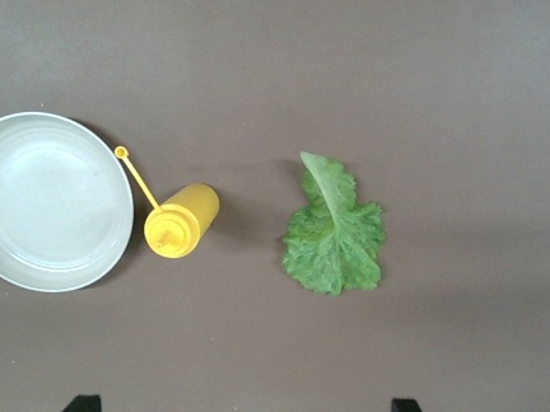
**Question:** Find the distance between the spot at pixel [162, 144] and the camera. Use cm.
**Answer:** 54.6 cm.

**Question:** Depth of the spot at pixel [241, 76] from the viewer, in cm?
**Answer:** 53.2 cm.

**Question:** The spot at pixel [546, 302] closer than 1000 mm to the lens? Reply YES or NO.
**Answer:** YES.

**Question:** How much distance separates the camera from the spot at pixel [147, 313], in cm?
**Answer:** 57.9 cm.

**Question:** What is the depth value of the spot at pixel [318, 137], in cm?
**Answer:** 54.1 cm.

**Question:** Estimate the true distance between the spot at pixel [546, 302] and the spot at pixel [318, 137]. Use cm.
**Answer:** 32.9 cm.

